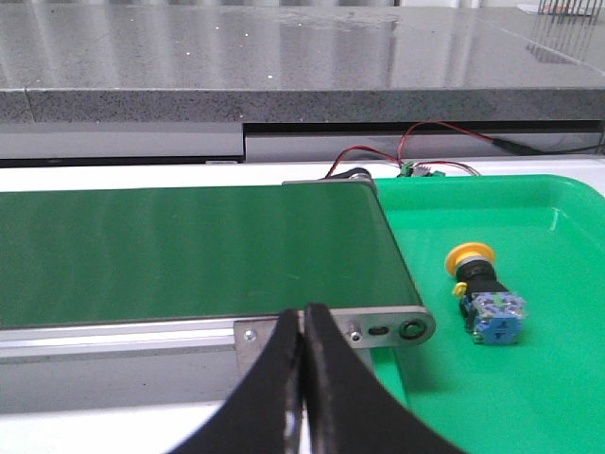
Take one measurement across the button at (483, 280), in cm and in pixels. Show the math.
Real size: about 8.5 cm
Opposite edges: (470, 242), (505, 345)
Apparent size = sqrt((505 - 470)^2 + (345 - 242)^2) = 109 px
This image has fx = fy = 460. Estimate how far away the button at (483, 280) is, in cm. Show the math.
Depth = focal length * real size / apparent size = 460 * 8.5 / 109 = 35.9 cm
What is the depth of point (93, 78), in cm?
53.5
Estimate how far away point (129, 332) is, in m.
0.258
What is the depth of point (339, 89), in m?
0.521
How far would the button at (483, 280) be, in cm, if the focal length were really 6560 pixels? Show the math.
Depth = focal length * real size / apparent size = 6560 * 8.5 / 109 = 511.6 cm
